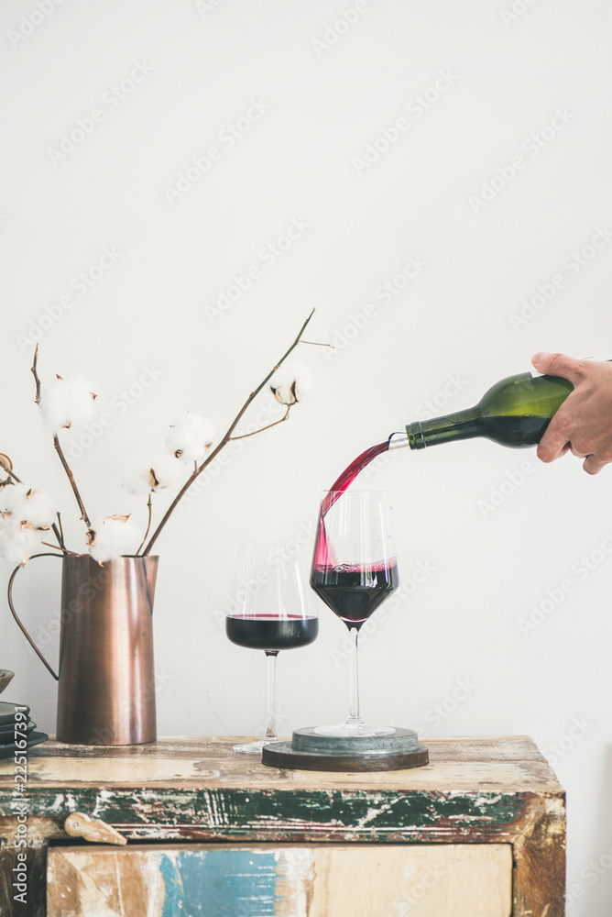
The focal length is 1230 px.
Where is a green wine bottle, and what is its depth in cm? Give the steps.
Pixel: (496, 414)
Endpoints: (389, 446), (571, 391)
Span in the image = sqrt((571 - 389)**2 + (446 - 391)**2) = 190 px
True span ~ 18.4 cm
Depth = focal length * true span / span in the image = 1230 * 18.4 / 190 = 119.1 cm
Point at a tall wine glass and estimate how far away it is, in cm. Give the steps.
Pixel: (355, 577)
Endpoints: (353, 734), (355, 492)
Span in the image = sqrt((355 - 353)**2 + (734 - 492)**2) = 242 px
True span ~ 22.4 cm
Depth = focal length * true span / span in the image = 1230 * 22.4 / 242 = 113.9 cm
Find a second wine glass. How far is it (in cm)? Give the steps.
Pixel: (269, 615)
Endpoints: (260, 753), (271, 542)
Span in the image = sqrt((271 - 260)**2 + (753 - 542)**2) = 211 px
True span ~ 20.8 cm
Depth = focal length * true span / span in the image = 1230 * 20.8 / 211 = 121.3 cm
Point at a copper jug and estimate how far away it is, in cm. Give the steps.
Pixel: (103, 649)
Endpoints: (105, 561), (107, 743)
Span in the image = sqrt((107 - 105)**2 + (743 - 561)**2) = 182 px
True span ~ 18.1 cm
Depth = focal length * true span / span in the image = 1230 * 18.1 / 182 = 122.3 cm
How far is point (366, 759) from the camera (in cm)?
108.9
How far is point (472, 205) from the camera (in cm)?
140.7
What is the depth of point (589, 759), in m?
1.336
